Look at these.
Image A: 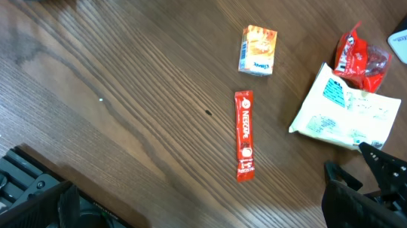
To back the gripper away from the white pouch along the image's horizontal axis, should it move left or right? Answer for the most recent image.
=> Left
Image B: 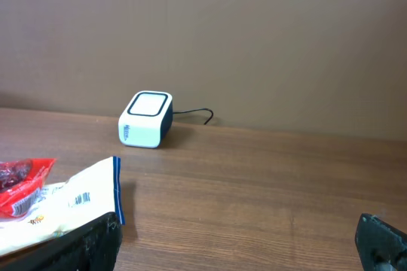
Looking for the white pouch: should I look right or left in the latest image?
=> Left
